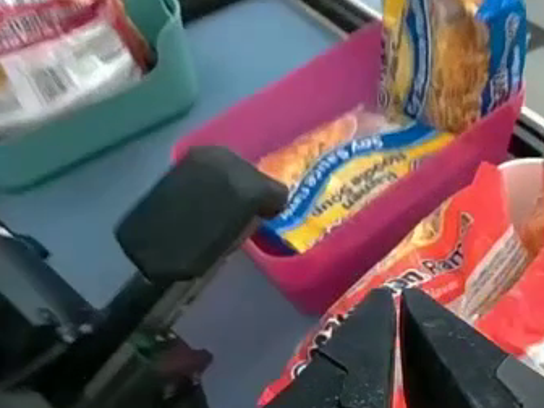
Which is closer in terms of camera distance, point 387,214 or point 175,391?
point 175,391

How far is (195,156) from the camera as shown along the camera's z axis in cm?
15.6

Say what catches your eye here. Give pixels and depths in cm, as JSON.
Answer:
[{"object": "red-and-white noodle packet", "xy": [42, 42], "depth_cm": 39.5}, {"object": "pink-red plastic bin", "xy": [374, 157], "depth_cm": 32.1}]

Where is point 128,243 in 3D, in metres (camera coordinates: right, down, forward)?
(-0.039, 0.011, 0.156)

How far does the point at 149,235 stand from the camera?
15.4 centimetres

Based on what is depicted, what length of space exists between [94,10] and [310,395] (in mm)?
391

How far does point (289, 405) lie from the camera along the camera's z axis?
0.06m

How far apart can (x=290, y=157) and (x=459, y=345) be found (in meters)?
0.28

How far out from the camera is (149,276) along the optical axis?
0.500 feet

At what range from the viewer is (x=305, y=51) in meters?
0.49

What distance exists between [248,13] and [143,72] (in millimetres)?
172

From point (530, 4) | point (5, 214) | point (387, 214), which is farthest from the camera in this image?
point (530, 4)

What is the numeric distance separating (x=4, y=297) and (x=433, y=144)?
0.24m

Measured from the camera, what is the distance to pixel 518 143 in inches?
13.25

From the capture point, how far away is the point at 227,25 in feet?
1.83

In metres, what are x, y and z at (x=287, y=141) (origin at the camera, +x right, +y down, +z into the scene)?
(0.012, -0.042, 0.368)

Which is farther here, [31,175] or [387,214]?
[31,175]

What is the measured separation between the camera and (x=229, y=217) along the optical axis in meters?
0.15
